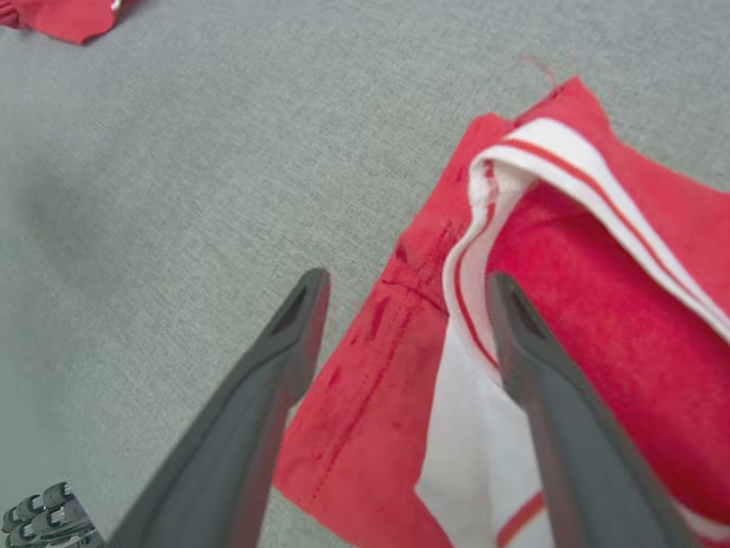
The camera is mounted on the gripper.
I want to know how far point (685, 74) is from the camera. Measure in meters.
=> Around 0.138 meters
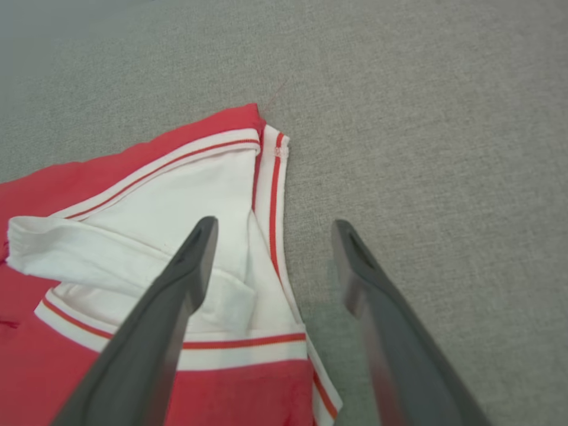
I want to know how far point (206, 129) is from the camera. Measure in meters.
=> Around 0.171 meters
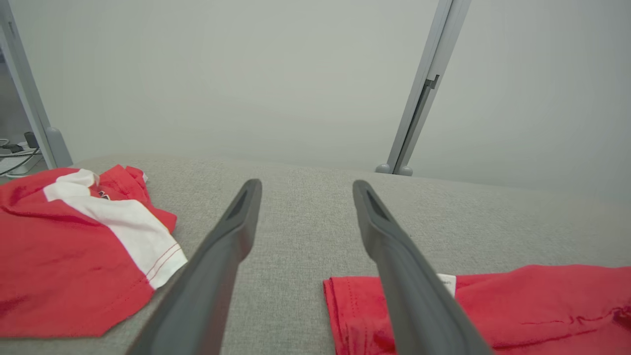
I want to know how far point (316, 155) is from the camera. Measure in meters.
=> Around 0.698 meters
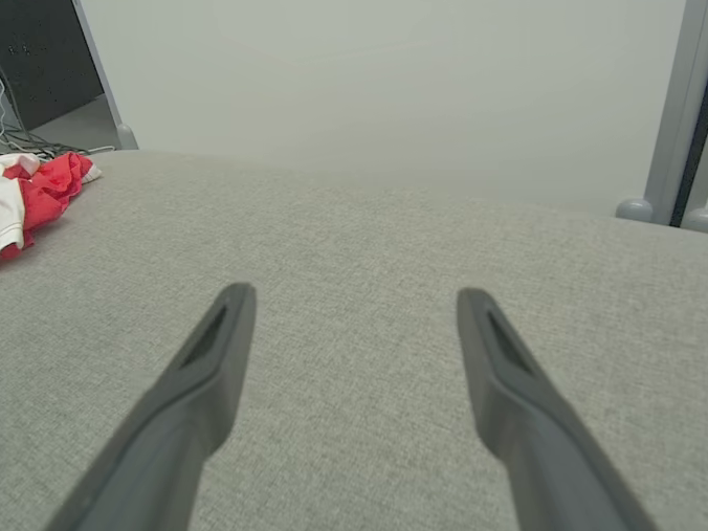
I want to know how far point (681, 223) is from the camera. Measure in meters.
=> Around 0.579 meters
